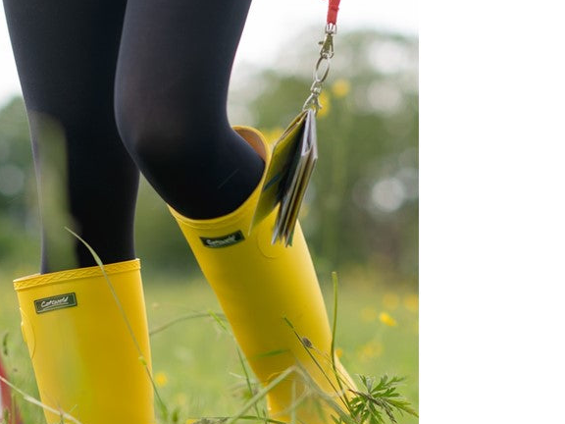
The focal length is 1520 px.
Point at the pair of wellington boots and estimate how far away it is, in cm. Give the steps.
Pixel: (118, 356)
Edges: (32, 356), (335, 359)
Size in pixels = √((335 - 32)² + (359 - 356)²) = 303 px
Physical size ≈ 32.1 cm
Depth = focal length · physical size / size in pixels = 1520 · 32.1 / 303 = 161.0 cm
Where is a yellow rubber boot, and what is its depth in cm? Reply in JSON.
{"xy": [278, 342], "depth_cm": 159.7}
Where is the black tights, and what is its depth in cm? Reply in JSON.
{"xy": [132, 69], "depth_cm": 146.1}
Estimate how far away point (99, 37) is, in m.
1.58
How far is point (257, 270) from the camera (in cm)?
156.2
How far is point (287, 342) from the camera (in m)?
1.59
